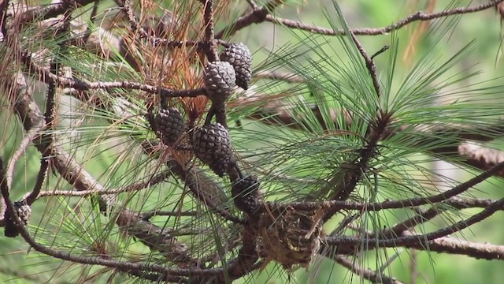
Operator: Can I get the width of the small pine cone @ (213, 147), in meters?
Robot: Around 0.04 meters across.
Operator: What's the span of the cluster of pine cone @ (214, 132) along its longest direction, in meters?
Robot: Around 0.18 meters long.
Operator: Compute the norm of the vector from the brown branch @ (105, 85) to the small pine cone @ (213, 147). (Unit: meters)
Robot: I'd say 0.14 meters.
